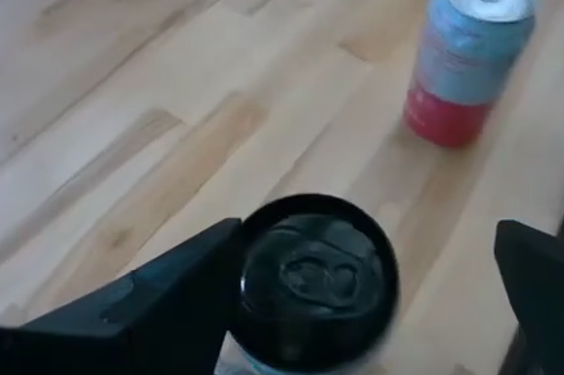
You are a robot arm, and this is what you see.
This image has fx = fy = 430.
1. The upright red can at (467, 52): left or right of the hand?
right
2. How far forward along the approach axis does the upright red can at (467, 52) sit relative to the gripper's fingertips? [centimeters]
~16.3 cm
